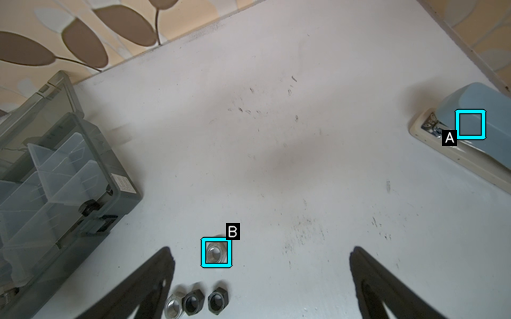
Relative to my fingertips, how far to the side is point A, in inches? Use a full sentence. The horizontal offset in the image from the tool tip to point A is 7.8 inches right.
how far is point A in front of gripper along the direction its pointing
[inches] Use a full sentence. In the pointing direction, the distance still to close between the jaws and point A is 4.1 inches.
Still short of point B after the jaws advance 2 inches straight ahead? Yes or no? Yes
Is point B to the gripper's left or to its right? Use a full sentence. To line up with point B, the gripper must shift left.
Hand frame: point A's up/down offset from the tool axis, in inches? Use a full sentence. In the tool frame, the up-or-down offset from the tool line to point A is 1.5 inches up.
